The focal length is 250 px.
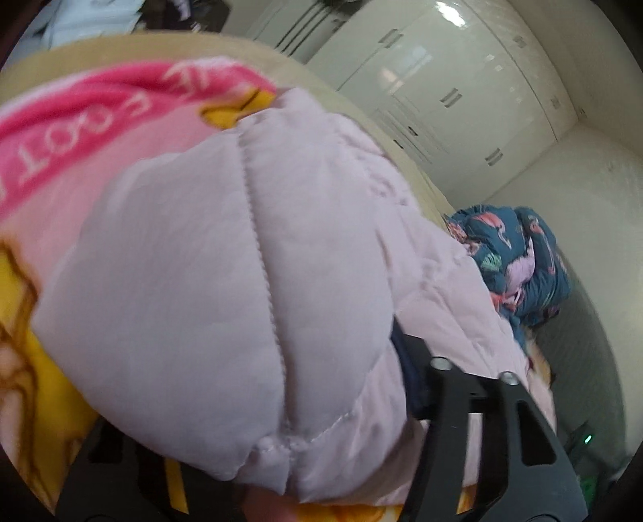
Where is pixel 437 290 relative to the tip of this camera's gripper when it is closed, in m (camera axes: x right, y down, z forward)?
(0.074, -0.012, 0.014)

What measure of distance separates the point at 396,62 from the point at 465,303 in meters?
2.380

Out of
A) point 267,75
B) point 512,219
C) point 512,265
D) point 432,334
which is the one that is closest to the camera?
point 432,334

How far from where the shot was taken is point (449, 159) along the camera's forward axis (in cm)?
215.7

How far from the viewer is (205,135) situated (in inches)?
8.32

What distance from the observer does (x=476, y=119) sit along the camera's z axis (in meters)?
1.797

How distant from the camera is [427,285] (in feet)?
0.480

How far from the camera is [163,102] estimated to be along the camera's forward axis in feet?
0.605

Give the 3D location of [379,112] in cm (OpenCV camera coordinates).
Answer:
(55.5, -135.2, 200.0)

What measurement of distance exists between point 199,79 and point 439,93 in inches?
92.97

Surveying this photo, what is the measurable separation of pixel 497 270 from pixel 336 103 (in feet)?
2.942

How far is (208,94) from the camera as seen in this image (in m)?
0.233

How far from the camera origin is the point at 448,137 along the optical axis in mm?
2010

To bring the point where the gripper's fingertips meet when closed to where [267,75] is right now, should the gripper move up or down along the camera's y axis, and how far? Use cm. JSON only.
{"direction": "up", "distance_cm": 51.0}

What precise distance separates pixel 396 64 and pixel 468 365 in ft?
7.946

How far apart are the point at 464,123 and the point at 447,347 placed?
2584mm

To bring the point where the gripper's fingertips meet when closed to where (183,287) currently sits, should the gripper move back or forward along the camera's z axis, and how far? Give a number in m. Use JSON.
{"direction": "back", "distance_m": 0.081}

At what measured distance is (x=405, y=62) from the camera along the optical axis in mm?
1615

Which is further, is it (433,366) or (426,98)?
(426,98)

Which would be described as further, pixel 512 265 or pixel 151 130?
pixel 512 265

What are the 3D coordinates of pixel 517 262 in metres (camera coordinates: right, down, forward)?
(0.789, 0.027, 0.764)

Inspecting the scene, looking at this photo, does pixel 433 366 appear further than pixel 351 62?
No

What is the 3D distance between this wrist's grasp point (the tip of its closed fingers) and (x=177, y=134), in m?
0.208

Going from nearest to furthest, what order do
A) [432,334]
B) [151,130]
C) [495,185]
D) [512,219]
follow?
1. [432,334]
2. [151,130]
3. [512,219]
4. [495,185]

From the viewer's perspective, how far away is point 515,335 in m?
0.685

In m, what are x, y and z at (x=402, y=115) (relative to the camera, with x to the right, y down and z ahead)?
(0.771, -1.328, 1.977)

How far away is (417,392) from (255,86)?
0.375 meters
